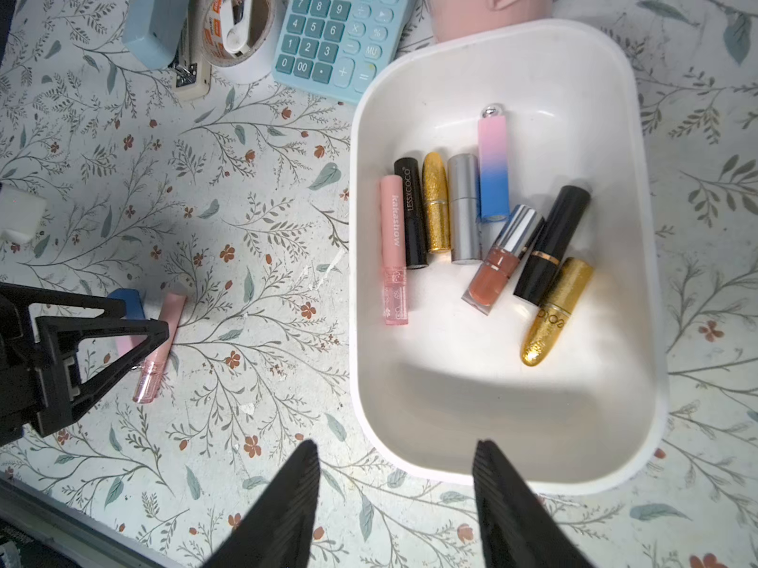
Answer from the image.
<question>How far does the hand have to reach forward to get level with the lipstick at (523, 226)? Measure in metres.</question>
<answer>0.153 metres</answer>
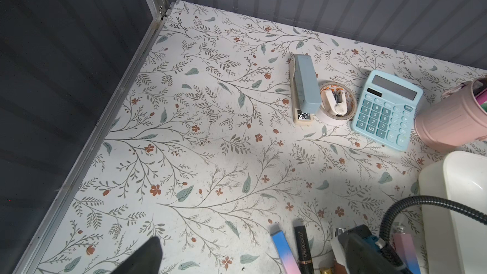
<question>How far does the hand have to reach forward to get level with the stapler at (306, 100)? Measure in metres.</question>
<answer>0.271 metres</answer>
